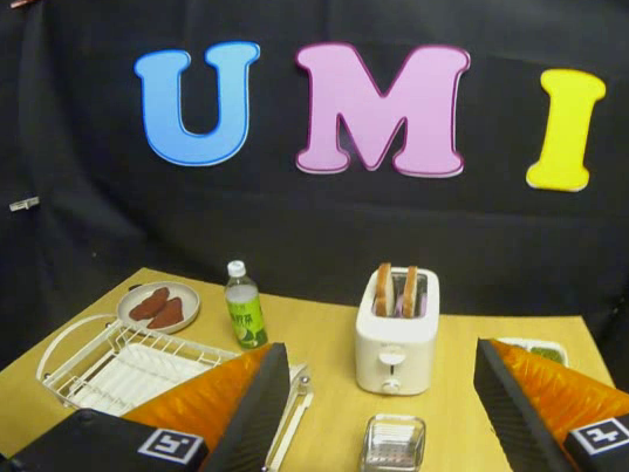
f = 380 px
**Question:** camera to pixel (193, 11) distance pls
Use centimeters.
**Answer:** around 70.0 centimeters

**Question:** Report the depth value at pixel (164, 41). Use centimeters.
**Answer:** around 74.7 centimeters

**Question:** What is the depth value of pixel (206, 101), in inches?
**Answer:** around 30.9 inches

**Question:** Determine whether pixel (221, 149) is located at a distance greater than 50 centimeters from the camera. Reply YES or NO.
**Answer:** YES

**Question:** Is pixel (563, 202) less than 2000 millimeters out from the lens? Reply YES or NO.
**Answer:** YES

